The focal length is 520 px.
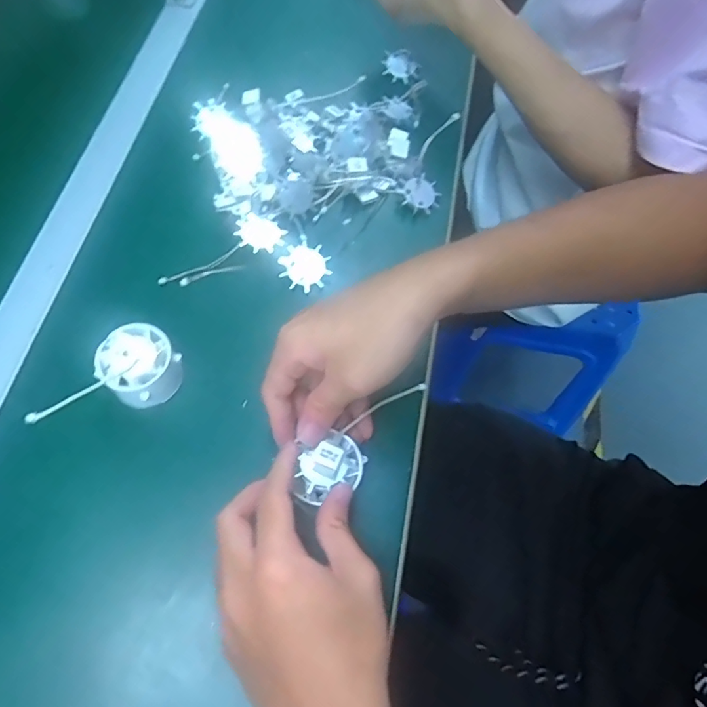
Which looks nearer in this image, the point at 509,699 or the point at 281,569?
the point at 281,569

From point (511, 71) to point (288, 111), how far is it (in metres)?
0.192

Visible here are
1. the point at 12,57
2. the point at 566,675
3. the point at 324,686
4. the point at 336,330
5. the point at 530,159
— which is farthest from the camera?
the point at 12,57

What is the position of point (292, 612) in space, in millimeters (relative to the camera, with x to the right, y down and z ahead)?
(-29, 123, 248)

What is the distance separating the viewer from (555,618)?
436 mm

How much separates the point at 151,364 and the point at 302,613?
0.201 meters

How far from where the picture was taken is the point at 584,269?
1.073 ft

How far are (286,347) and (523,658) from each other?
333 millimetres

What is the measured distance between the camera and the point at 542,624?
43.9cm

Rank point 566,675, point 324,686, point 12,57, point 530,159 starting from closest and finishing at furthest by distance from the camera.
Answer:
point 324,686 → point 566,675 → point 530,159 → point 12,57

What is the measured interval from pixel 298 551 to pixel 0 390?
271 millimetres

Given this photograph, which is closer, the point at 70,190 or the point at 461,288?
the point at 461,288

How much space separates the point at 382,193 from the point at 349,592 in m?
0.330

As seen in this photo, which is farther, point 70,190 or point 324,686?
point 70,190

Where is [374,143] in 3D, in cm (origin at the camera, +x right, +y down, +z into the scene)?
(1.9, -19.0, 47.4)

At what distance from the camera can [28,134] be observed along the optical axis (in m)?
0.710

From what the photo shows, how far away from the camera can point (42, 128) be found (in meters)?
0.709

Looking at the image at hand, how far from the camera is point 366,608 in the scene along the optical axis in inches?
10.31

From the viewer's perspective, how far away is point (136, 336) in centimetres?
36.8

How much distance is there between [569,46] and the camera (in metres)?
0.474

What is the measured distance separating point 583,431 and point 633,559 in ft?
2.459

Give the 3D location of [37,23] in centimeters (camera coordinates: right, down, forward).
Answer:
(-40.4, -42.1, 66.8)

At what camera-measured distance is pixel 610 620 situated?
1.326 feet
